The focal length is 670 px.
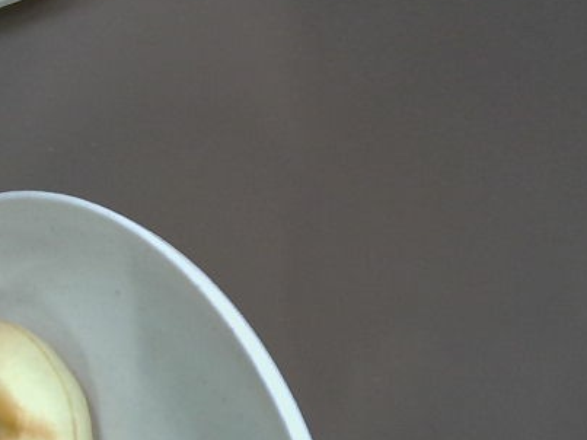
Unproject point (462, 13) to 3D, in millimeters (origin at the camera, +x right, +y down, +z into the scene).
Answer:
(64, -78, 259)

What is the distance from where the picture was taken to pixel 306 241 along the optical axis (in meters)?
0.280

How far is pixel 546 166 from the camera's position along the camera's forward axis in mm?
246

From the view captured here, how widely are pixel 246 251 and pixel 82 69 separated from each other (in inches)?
4.98

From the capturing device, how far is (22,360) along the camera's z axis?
0.593 ft

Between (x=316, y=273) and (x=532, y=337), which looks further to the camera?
(x=316, y=273)

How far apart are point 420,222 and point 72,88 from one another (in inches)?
7.27

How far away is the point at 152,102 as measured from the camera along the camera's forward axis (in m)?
0.312

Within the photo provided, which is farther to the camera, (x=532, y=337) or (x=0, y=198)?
(x=532, y=337)

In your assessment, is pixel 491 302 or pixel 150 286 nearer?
pixel 150 286

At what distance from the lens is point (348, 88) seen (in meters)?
0.275

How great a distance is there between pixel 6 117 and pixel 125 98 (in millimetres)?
76

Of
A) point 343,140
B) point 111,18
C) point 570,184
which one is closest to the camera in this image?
point 570,184

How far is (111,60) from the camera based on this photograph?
0.321 metres

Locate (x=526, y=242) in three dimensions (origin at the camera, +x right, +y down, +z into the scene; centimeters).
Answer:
(8.5, 0.8, 24.7)

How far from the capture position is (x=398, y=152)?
0.874ft

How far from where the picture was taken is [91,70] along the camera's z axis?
12.84 inches

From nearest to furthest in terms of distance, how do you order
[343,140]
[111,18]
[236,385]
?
1. [236,385]
2. [343,140]
3. [111,18]

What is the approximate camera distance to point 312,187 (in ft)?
0.918

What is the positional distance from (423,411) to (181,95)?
171mm

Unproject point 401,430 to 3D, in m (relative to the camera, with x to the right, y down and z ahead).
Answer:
(0.042, 0.082, 0.262)

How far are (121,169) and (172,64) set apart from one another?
0.055m

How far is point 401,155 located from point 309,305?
0.072 meters
